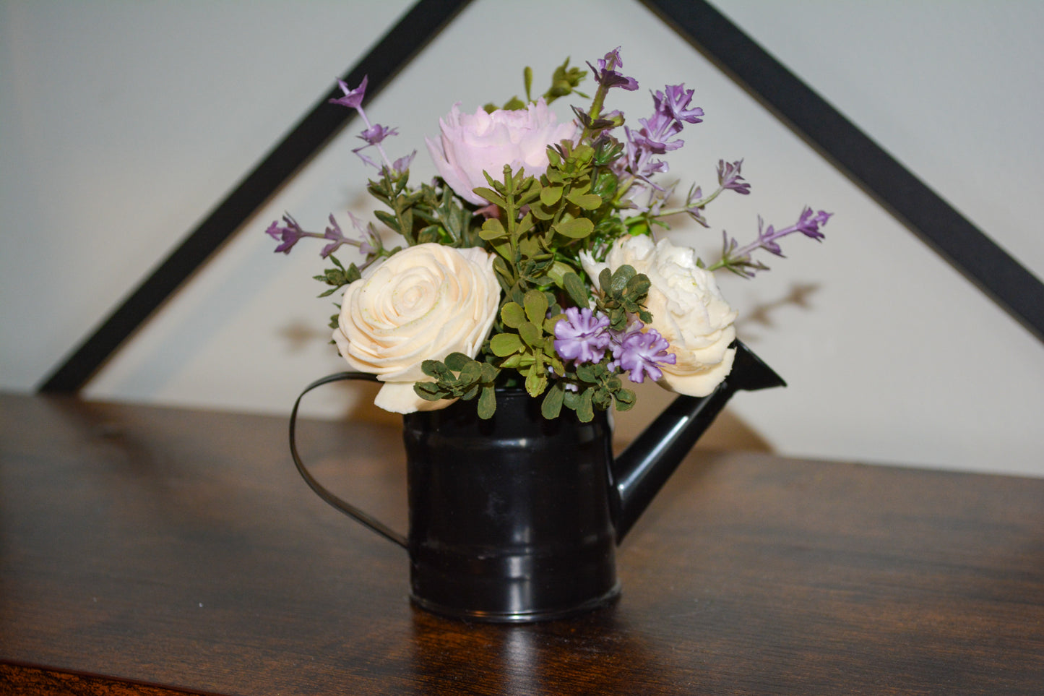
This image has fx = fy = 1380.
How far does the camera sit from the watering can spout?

It's about 21.7 inches away.

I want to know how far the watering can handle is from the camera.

Looks like 20.5 inches.

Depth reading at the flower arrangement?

It's 19.1 inches away.

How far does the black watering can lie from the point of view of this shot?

Somewhere near 20.1 inches.

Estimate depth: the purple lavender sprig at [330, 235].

It's roughly 20.5 inches from the lens.

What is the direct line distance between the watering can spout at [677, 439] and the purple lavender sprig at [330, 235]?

About 6.3 inches apart.

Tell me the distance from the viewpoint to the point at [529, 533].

Depth: 20.2 inches.

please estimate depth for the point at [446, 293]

Somewhere near 18.3 inches.

